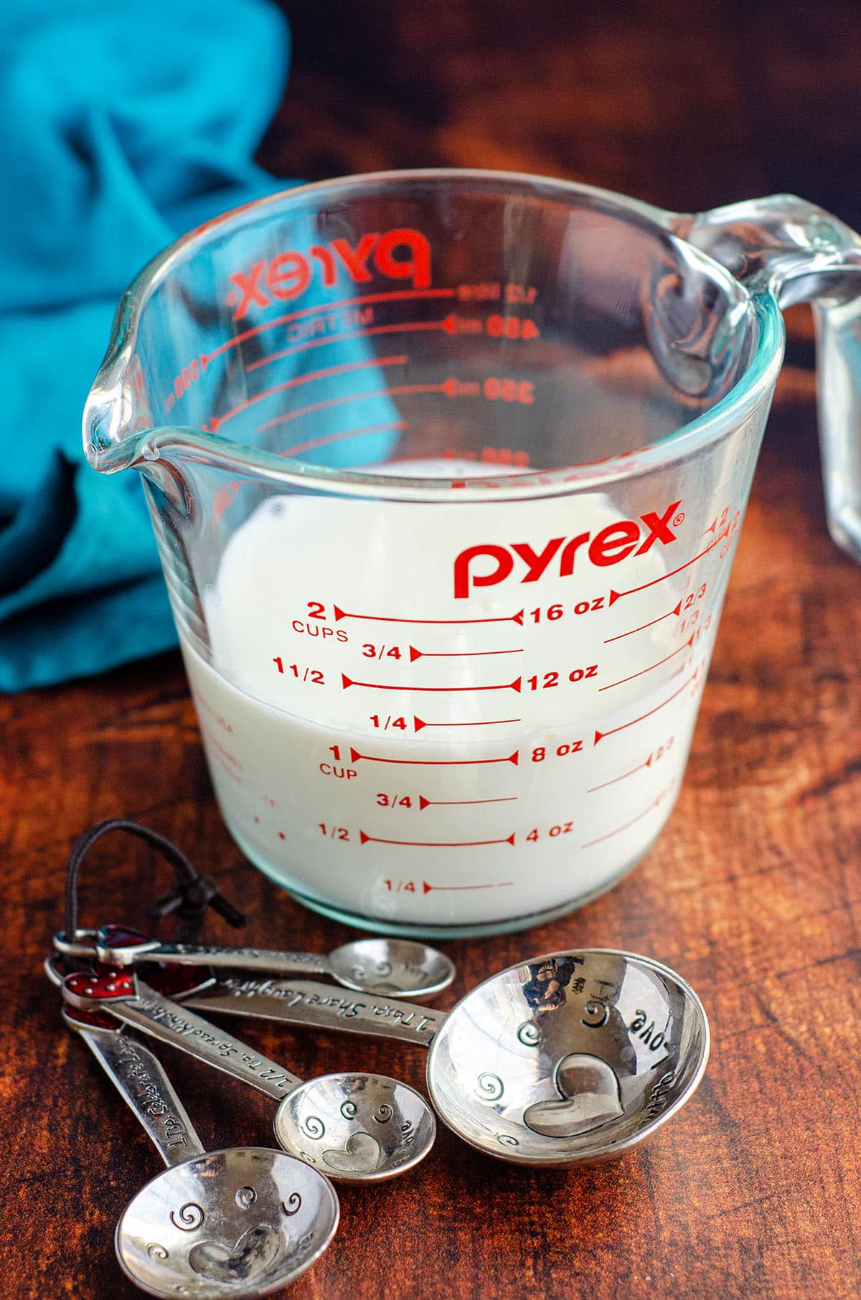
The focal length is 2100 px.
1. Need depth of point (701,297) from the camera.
0.445 m
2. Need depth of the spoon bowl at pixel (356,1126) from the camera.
0.405 m
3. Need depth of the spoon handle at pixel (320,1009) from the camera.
0.426 m
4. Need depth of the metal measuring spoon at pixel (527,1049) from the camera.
0.414 m
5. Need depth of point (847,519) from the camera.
0.489 m
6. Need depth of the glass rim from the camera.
0.369 m
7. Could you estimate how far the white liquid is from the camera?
0.405 m
